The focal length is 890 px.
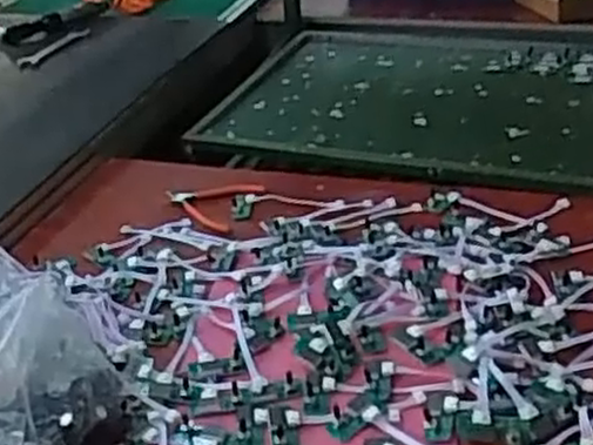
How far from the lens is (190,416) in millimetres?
844

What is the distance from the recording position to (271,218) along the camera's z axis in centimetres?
115.4

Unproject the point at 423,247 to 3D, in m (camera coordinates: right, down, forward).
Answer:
(0.148, 0.029, 1.066)

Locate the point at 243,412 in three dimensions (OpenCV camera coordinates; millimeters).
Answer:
(-51, 180, 847)

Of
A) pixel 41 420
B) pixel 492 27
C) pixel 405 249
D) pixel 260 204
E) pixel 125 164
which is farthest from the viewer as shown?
pixel 492 27

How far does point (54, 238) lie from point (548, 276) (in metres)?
0.609

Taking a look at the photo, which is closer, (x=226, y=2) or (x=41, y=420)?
(x=41, y=420)

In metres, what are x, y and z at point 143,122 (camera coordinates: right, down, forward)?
(-0.246, -0.161, 1.412)

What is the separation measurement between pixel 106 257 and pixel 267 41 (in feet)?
2.767

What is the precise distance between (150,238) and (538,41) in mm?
887

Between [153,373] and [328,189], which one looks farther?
[328,189]

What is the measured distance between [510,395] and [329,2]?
1.145 meters

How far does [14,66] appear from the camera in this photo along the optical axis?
5.299 feet

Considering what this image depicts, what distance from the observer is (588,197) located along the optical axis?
1.187 metres

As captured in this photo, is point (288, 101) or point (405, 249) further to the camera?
point (288, 101)

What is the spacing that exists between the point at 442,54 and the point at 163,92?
0.525 meters

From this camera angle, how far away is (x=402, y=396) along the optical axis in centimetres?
85.9

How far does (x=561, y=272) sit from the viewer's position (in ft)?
3.360

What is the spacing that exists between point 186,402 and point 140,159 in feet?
1.885

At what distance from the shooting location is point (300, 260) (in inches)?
41.77

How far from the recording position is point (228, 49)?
69.43 inches

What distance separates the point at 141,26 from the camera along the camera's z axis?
1798 millimetres

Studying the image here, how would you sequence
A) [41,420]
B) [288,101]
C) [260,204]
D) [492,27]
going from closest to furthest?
[41,420] → [260,204] → [288,101] → [492,27]
